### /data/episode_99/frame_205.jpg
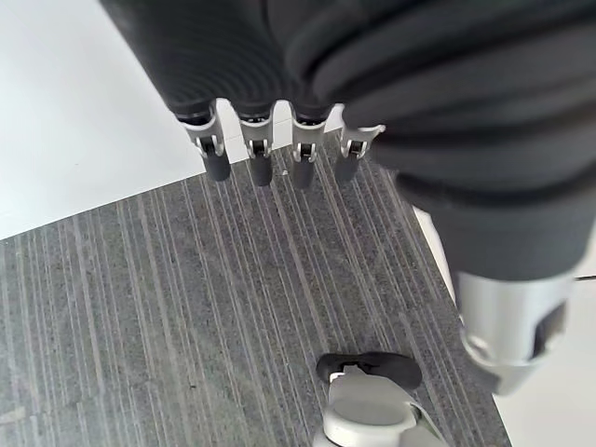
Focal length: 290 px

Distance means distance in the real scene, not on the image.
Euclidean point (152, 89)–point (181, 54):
46.9 cm
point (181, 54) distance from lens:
6.7 cm
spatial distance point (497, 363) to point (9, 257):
94.2 cm
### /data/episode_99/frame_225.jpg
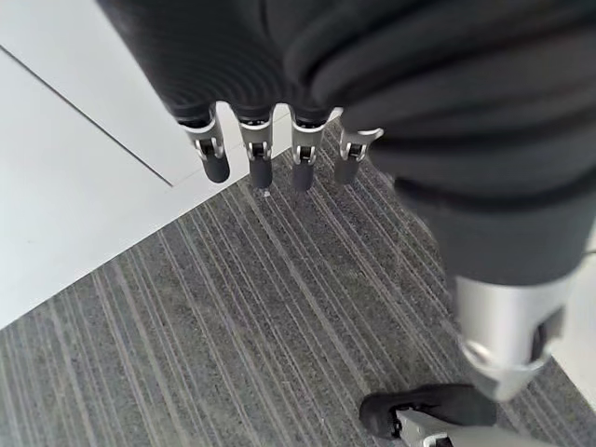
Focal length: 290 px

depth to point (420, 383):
46.5 cm
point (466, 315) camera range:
10.9 cm
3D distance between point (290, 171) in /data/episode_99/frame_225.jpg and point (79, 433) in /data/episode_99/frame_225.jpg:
62.7 cm
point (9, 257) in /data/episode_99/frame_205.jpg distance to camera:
66.5 cm
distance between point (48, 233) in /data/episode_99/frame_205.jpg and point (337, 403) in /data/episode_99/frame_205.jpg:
76.1 cm
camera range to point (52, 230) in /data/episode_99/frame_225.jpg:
47.7 cm
